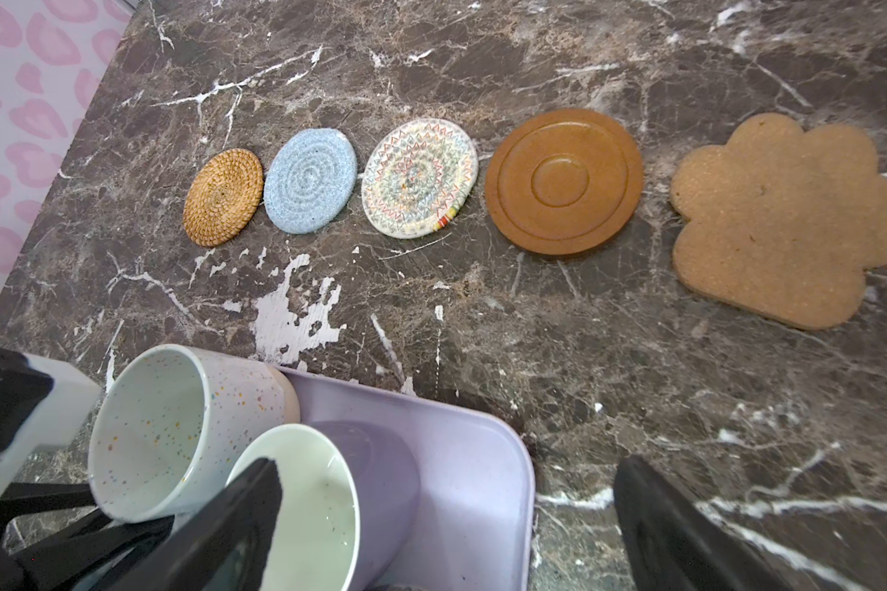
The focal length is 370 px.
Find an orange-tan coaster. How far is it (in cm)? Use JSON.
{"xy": [795, 213], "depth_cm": 21.9}
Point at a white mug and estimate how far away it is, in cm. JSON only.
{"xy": [190, 401], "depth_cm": 26.0}
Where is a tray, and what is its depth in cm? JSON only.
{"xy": [467, 547], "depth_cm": 22.9}
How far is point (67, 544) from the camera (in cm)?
17.2
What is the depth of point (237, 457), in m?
0.221
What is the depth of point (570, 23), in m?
0.317
